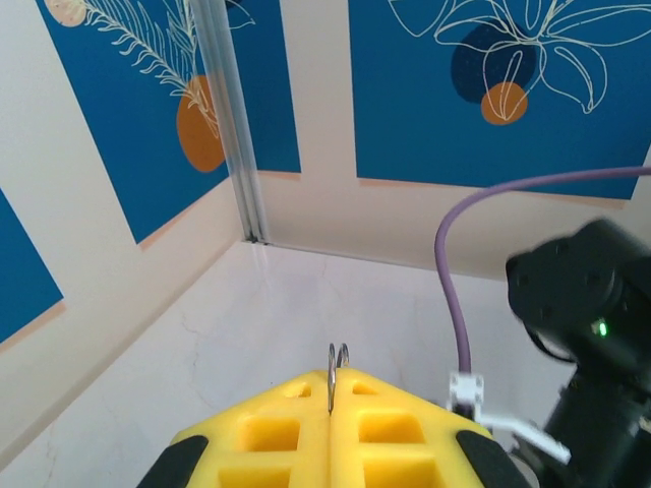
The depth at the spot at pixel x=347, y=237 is eighty centimetres.
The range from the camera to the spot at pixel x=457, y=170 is sixty-five centimetres.
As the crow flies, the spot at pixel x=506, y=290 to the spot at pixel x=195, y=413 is forty-eight centimetres.
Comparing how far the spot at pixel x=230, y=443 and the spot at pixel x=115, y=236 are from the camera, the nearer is the spot at pixel x=230, y=443.
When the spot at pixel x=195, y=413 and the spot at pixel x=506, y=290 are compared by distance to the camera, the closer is the spot at pixel x=195, y=413.
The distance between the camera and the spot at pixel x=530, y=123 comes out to fifty-seven centimetres.
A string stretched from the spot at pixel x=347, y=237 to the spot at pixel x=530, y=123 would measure thirty-eight centimetres.
